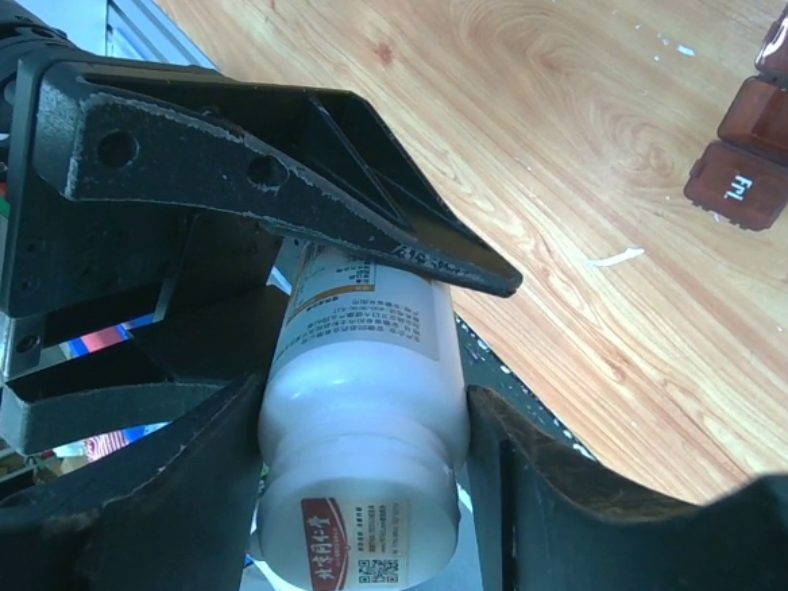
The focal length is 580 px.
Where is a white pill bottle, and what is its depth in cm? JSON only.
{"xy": [363, 418], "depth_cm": 11.5}
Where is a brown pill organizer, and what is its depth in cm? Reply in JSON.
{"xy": [785, 131], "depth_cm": 23.3}
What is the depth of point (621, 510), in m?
0.067
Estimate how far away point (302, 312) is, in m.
0.142
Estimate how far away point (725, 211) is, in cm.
25.6
